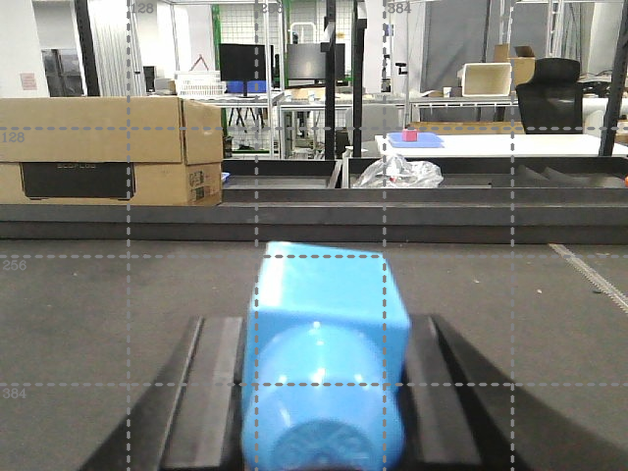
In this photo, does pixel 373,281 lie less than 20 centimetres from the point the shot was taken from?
Yes.
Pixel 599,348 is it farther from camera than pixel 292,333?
Yes.
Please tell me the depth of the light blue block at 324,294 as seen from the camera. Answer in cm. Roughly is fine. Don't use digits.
Nine centimetres.
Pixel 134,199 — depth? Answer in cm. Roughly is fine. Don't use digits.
One hundred centimetres.
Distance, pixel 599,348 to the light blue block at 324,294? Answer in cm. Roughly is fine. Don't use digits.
Sixty-five centimetres.
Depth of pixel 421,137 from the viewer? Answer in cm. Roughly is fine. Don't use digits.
Two hundred twenty-nine centimetres.
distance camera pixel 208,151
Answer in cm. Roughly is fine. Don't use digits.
One hundred ten centimetres.
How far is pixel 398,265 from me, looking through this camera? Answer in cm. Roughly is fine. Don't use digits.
Eighty-six centimetres.
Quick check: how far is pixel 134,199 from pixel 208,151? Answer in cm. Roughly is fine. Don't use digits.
Twenty centimetres.
